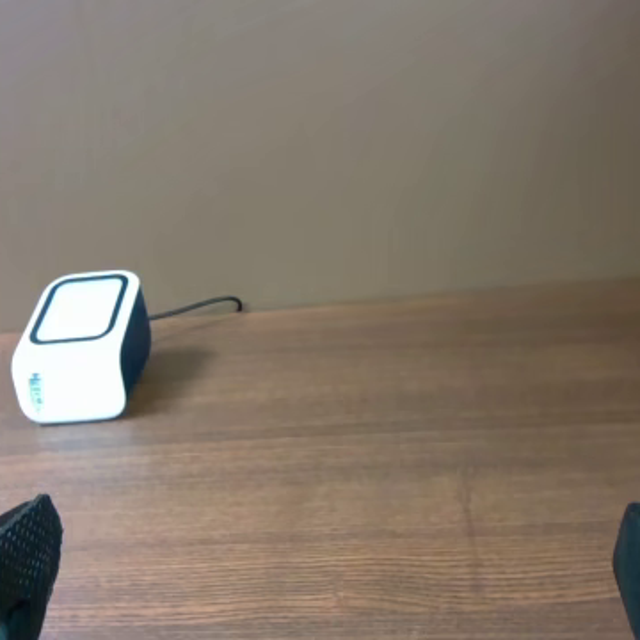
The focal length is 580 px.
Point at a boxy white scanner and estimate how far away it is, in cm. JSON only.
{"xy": [80, 356], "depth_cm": 45.4}
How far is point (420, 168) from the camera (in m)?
0.575
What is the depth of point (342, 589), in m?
0.303
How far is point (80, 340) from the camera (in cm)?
46.6
